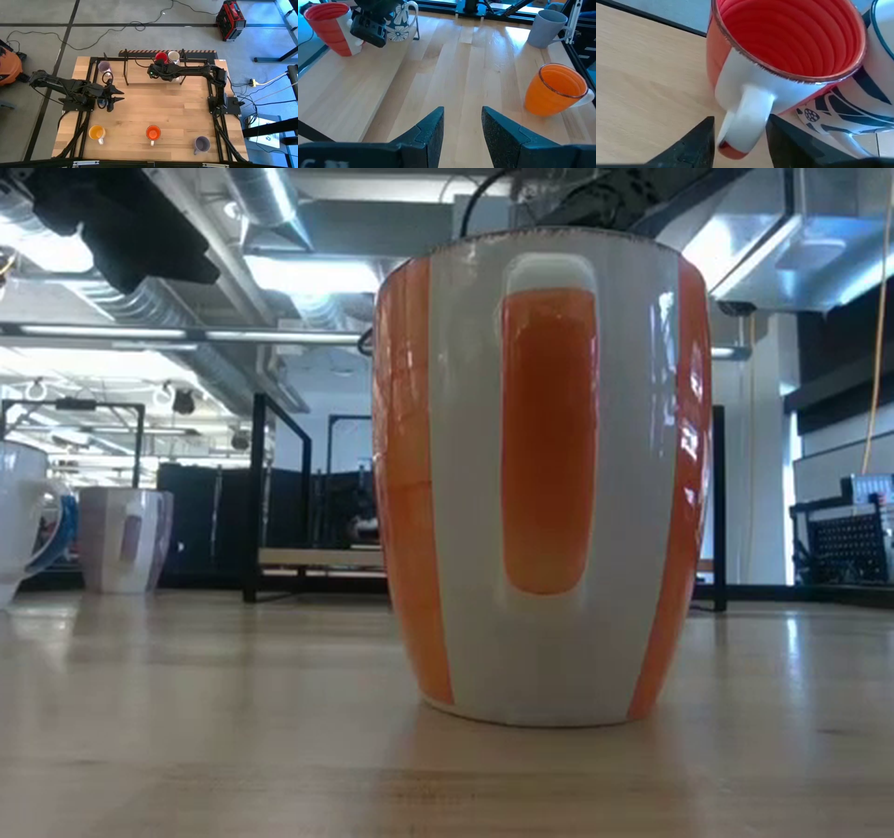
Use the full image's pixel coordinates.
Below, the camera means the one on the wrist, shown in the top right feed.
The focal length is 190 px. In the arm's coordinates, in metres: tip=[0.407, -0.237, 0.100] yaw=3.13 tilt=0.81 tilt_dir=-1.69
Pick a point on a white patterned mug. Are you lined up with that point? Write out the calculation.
White patterned mug: pixel (884, 64)
Going straight down, the gripper lands at: (740, 124)
Offset right in the image ≈ 0.072 m
Offset up in the image ≈ 0.025 m
Image right, in the arm's axes = (cos(yaw), sin(yaw)) = (cos(3.13), sin(3.13)) = (-1.000, 0.012)
Image up, in the arm's axes = (-sin(yaw), cos(yaw)) = (-0.012, -1.000)
Move = offset right × image right + offset up × image up = 0.072 × (-1.000, 0.012) + 0.025 × (-0.012, -1.000) = (-0.072, -0.024) m
Goal = tip + move = (0.407, -0.237) + (-0.072, -0.024) = (0.335, -0.261) m
Length of the move = √((-0.072)² + (-0.024)²) = 0.076 m
Lined up (within 0.02 m)? 0.076 ≥ 0.02, so no
